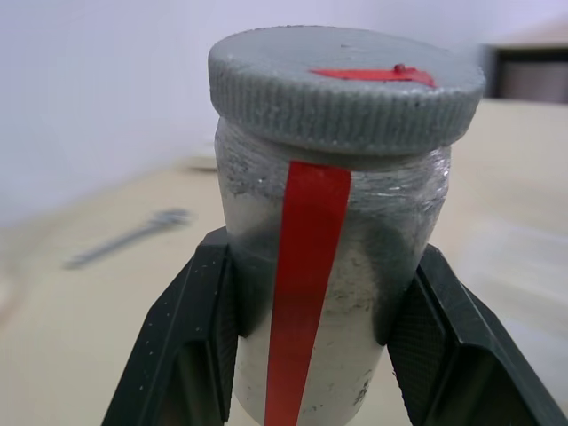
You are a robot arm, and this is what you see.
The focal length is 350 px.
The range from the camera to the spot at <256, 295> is 70 millimetres.
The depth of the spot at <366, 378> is 89 millimetres.
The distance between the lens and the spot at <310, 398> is 83 millimetres.
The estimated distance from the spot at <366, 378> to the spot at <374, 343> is 18 millimetres.
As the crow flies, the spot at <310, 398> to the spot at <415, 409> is 24 millimetres.
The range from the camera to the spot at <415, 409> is 70 millimetres.
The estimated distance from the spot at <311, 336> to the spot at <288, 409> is 28 millimetres.
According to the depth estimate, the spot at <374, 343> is 77 millimetres from the camera.
